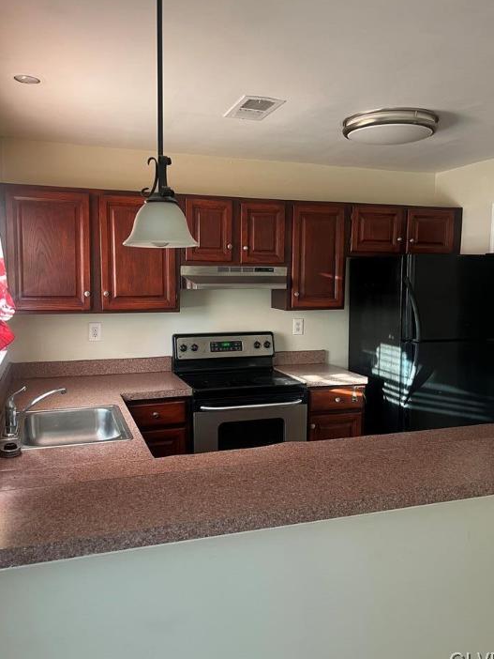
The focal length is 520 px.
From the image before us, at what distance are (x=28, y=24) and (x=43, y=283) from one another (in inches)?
63.9

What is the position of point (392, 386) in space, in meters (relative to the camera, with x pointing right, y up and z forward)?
(0.96, -0.37, 3.47)

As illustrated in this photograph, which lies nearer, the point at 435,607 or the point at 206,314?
the point at 435,607

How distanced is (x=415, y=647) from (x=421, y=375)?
2.21 metres

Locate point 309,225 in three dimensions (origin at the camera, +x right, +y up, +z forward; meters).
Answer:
(0.43, 0.71, 3.55)

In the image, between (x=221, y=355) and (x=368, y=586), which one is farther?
(x=221, y=355)

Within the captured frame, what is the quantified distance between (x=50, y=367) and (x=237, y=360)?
1.26 meters

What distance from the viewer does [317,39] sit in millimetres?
1749

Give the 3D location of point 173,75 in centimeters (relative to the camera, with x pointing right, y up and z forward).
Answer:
(-29, 102, 208)

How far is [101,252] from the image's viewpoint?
312 centimetres

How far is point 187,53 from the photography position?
186 centimetres

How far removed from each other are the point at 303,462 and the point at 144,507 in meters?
0.45

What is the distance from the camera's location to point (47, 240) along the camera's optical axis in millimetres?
3009

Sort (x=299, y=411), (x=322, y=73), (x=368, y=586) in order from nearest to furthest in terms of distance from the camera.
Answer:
(x=368, y=586)
(x=322, y=73)
(x=299, y=411)

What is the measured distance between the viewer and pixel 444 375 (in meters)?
3.40

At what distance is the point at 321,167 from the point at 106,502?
334 centimetres

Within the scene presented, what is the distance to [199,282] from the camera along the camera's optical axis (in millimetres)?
3284

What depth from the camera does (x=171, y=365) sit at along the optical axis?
11.8 feet

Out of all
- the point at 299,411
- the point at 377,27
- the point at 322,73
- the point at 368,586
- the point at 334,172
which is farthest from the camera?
the point at 334,172

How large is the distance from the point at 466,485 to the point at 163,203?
3.67ft

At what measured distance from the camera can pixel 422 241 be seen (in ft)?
12.6

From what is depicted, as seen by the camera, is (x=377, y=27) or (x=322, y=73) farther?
(x=322, y=73)

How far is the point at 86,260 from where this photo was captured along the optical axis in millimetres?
3081
